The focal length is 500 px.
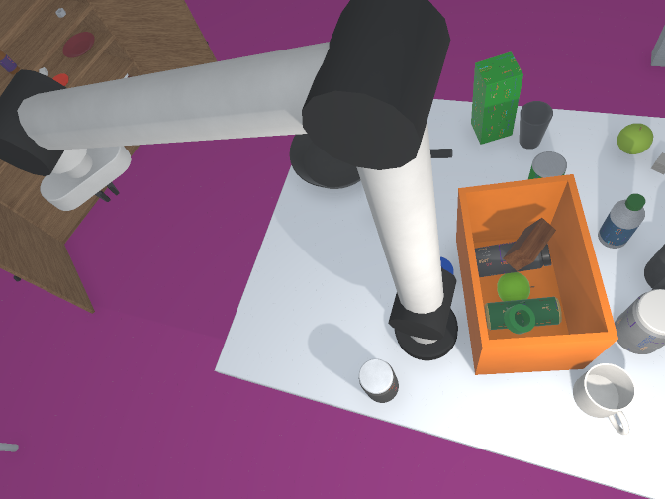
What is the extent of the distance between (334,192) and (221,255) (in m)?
1.012

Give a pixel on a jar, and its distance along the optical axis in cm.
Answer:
(652, 321), 83.8 cm

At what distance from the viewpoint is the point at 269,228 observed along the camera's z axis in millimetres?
1236

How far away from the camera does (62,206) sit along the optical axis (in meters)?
0.789

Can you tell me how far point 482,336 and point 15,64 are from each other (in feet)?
6.601

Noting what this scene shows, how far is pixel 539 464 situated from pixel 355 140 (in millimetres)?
780

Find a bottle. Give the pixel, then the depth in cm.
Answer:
(622, 221), 95.4 cm

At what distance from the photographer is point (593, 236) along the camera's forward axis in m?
1.064

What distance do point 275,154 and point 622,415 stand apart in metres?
1.777

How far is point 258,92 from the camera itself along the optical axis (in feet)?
1.414

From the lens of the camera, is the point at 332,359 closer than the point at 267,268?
Yes

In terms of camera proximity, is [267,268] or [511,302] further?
[267,268]

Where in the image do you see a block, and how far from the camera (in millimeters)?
(529, 245), 894 millimeters

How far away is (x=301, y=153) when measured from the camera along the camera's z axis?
1.296 meters

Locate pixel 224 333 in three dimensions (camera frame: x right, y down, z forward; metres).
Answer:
(-0.429, 0.330, 1.961)

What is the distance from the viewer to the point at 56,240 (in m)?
2.264

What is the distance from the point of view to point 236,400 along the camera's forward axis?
183.7 cm

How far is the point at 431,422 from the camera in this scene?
0.972 meters

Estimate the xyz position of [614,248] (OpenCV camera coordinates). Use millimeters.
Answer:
(584, -3, 1042)
